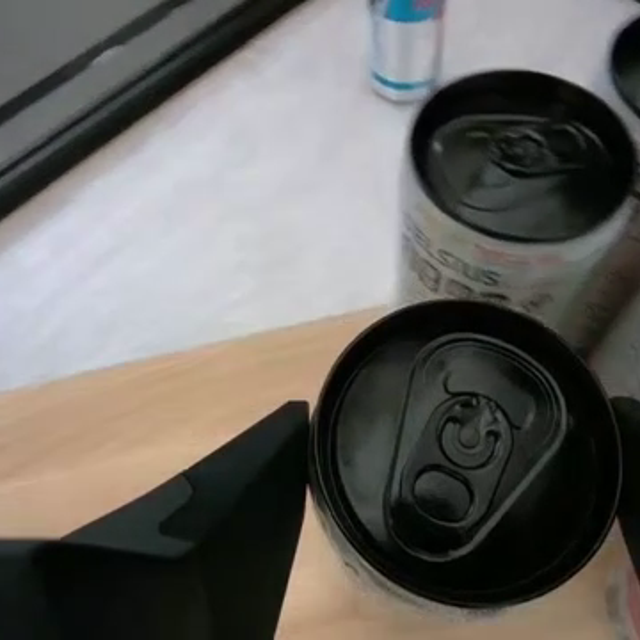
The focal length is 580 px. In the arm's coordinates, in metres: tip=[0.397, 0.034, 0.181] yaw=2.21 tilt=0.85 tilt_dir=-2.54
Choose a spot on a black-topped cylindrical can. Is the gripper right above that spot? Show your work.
Black-topped cylindrical can: at (463, 443)
Spot straight below the gripper: (445, 425)
Gap right in the image ≈ 0.002 m
Gap up in the image ≈ -0.006 m
Image right, in the arm's axes = (cos(yaw), sin(yaw)) = (cos(2.21), sin(2.21)) = (-0.597, 0.803)
Image up, in the arm's axes = (-sin(yaw), cos(yaw)) = (-0.803, -0.597)
Move = gap right × image right + gap up × image up = 0.002 × (-0.597, 0.803) + (-0.006) × (-0.803, -0.597) = (0.004, 0.005) m
Target = tip + move = (0.397, 0.034) + (0.004, 0.005) = (0.401, 0.039) m
Length of the move = √(0.004² + 0.005²) = 0.006 m
Lined up (within 0.02 m)? 0.006 < 0.02, so yes
